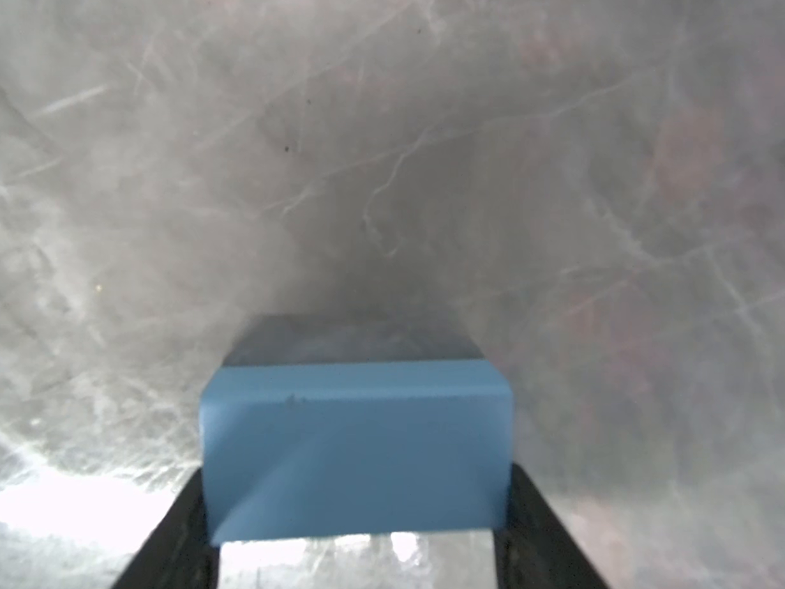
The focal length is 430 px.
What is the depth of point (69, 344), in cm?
9.3
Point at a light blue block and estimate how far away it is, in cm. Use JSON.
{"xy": [353, 476], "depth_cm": 8.2}
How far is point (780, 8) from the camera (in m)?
0.09
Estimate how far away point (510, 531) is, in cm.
8.5
